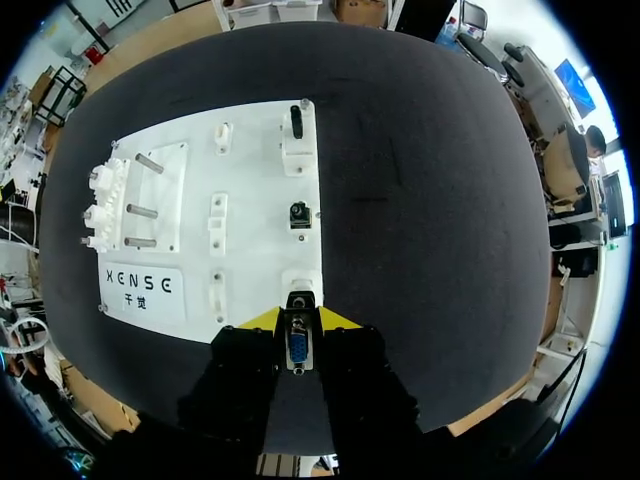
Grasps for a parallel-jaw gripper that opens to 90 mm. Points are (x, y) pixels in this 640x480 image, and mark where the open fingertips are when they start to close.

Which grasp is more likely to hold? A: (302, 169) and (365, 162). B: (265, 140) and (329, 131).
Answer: B

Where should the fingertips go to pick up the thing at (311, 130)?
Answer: [[276, 135], [319, 133]]

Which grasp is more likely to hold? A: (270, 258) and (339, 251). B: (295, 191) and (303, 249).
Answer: B

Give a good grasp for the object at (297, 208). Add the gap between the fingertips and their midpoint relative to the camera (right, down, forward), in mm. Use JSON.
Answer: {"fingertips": [[278, 219], [323, 219]], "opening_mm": 39, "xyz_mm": [-6, -12, 180]}

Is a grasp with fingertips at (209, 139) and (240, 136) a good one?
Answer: Yes

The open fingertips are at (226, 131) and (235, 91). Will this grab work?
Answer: No

